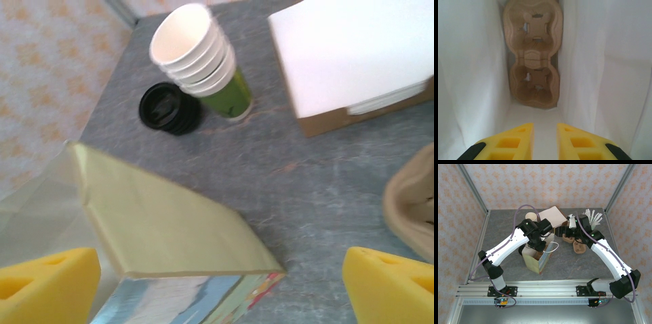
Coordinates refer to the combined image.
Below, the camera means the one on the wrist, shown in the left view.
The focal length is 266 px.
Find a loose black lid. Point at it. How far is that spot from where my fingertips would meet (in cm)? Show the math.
Where the fingertips would meet: at (220, 258), depth ≈ 9.3 cm
Loose black lid: at (169, 108), depth ≈ 47.2 cm
Ahead = object depth − fingertip depth = 47.2 − 9.3 = 37.9 cm
Right of the fingertips ≈ -8.9 cm
Down from the fingertips ≈ -12.7 cm
Total distance = √(ahead² + right² + down²) = √(37.9² + (-8.9)² + (-12.7)²) = 41.0 cm
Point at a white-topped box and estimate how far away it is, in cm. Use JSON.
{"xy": [353, 60], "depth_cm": 33.6}
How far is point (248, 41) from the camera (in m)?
0.505
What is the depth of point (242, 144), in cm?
42.7
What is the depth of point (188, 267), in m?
0.156
